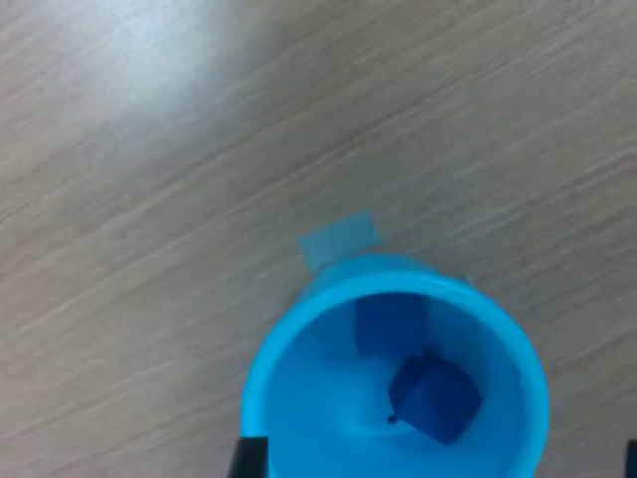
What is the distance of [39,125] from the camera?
0.837 feet

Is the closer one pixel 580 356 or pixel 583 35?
pixel 583 35

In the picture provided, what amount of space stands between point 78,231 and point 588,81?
0.725 ft

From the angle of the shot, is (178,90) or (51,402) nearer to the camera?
(178,90)

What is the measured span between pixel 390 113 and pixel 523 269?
0.088 metres

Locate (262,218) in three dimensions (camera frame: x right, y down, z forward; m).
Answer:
(-0.024, -0.010, 0.261)

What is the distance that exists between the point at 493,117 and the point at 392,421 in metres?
0.138

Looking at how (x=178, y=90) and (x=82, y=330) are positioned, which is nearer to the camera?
(x=178, y=90)

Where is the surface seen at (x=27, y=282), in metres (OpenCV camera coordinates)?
(-0.126, 0.018, 0.268)

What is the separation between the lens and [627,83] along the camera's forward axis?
248 mm

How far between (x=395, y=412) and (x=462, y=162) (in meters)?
0.107

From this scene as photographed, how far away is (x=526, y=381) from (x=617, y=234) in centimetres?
9.9

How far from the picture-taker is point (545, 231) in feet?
0.853

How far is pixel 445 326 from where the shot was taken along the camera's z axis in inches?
10.21

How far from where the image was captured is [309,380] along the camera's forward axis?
10.23 inches

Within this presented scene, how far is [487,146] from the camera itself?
0.254 metres

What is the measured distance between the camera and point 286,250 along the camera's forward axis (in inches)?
10.38

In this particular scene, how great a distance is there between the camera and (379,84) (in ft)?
0.819

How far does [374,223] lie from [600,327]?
0.109m

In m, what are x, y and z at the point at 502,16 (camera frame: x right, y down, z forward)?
(0.073, -0.089, 0.244)

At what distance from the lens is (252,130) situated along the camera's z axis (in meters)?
0.254
